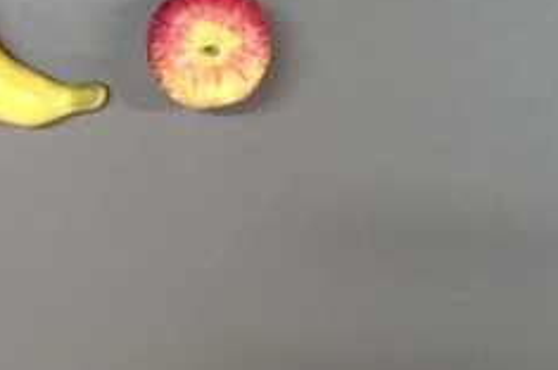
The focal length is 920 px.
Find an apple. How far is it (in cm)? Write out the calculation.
Pixel: (207, 32)
Edges: (149, 65), (267, 26)
Size in pixels = √((267 - 149)² + (65 - 26)²) = 124 px
Real size ≈ 7.1 cm
Distance = focal length × real size / size in pixels = 920 × 7.1 / 124 = 52.7 cm
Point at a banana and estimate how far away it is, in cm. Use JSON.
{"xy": [1, 86], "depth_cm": 56.7}
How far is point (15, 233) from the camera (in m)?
0.620
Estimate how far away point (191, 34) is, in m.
0.529
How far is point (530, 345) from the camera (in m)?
0.625
